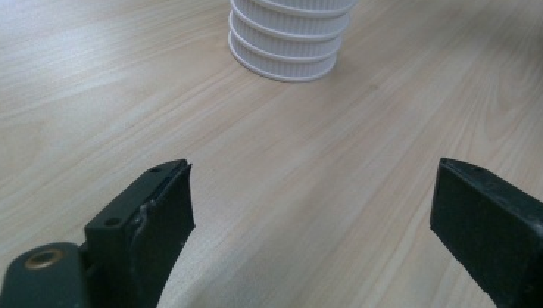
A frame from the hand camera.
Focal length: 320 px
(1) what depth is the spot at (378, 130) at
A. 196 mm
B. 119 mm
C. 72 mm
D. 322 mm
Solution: A
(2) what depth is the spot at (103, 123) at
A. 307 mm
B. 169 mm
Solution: B
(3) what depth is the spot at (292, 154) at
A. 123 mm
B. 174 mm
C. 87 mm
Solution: B
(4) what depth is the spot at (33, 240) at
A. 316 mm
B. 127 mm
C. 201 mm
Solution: B
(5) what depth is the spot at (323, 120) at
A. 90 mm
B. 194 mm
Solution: B
